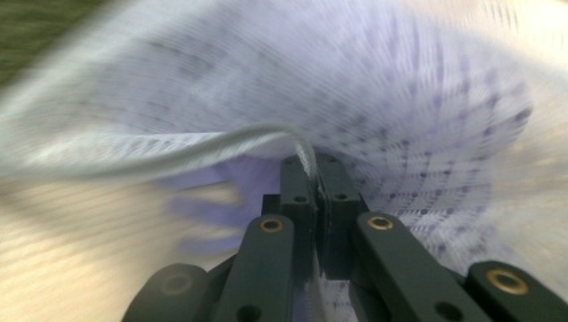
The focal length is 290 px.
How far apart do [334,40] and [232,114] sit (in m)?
0.067

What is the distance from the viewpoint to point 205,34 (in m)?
0.162

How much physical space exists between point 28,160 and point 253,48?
126 mm

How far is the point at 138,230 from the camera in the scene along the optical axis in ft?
0.478

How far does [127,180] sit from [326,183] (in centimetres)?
11.6

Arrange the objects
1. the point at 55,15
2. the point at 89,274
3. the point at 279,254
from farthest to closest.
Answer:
the point at 55,15, the point at 89,274, the point at 279,254

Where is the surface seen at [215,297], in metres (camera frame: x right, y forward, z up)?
(-0.014, 0.058, -0.027)

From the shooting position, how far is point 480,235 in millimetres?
150

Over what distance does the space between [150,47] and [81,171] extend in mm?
77

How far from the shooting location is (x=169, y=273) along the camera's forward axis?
0.190ft

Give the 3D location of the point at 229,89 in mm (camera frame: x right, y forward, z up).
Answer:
(-30, 161, 39)

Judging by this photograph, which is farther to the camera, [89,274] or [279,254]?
[89,274]

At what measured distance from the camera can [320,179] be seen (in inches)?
3.60

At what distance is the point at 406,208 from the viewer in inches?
6.37

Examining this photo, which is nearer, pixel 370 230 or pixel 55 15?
pixel 370 230

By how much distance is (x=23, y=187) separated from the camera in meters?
0.143

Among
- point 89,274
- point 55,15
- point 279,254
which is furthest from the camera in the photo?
point 55,15

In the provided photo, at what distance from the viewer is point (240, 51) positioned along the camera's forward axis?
0.160 meters

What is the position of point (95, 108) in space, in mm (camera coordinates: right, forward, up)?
(-104, 161, 29)

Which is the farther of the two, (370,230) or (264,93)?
(264,93)

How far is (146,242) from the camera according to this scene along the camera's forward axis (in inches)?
5.64

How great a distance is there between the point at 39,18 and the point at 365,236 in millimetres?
205

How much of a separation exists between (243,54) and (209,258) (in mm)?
108
